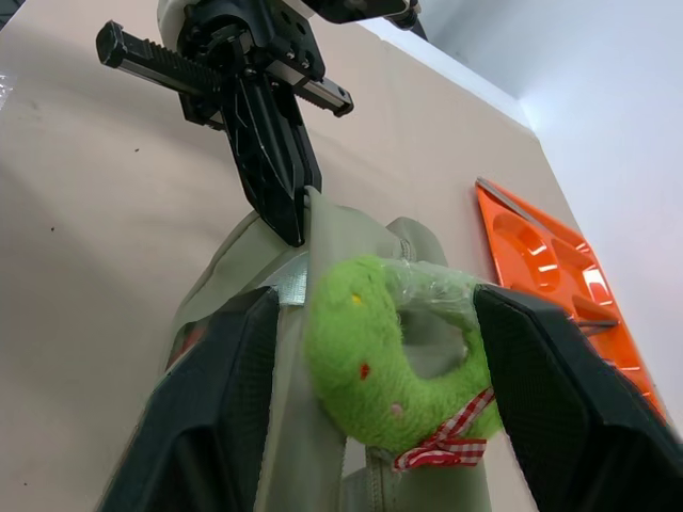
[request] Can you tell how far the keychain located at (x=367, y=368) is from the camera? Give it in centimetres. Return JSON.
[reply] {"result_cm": 10.0}
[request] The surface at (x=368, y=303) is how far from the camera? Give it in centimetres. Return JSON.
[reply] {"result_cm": 10.4}
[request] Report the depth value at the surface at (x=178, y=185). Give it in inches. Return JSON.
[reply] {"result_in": 12.3}
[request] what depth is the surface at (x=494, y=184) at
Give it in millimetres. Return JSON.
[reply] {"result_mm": 596}
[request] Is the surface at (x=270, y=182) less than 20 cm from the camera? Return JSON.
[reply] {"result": true}
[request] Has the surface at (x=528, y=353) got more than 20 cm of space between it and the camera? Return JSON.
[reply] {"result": false}
